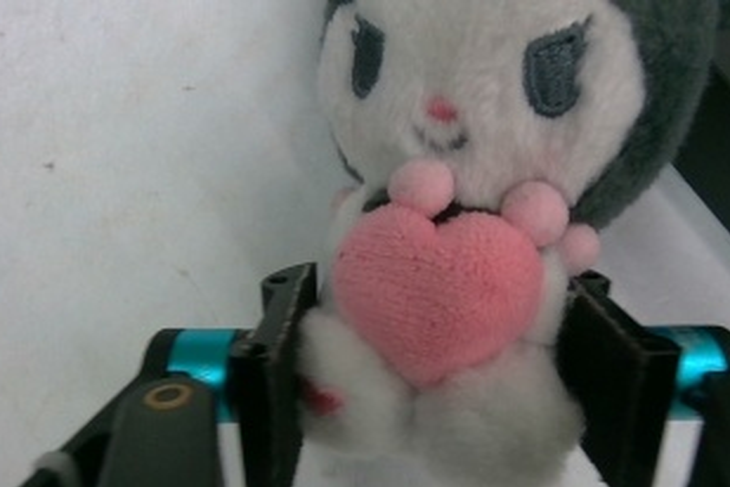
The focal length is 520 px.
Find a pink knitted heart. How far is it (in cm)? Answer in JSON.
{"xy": [435, 284], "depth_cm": 6.7}
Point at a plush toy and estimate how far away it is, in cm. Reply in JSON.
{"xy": [509, 105], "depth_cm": 7.2}
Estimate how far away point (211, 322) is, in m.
0.121
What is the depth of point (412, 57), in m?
0.075
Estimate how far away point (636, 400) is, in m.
0.069
